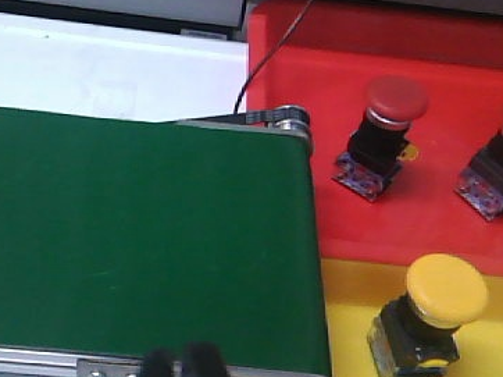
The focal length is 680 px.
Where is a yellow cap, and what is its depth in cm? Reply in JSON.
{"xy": [446, 288], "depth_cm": 31.7}
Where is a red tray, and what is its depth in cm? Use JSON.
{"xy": [474, 61], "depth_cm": 55.2}
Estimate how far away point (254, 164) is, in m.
0.372
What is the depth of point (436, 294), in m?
0.315
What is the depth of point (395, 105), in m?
0.401
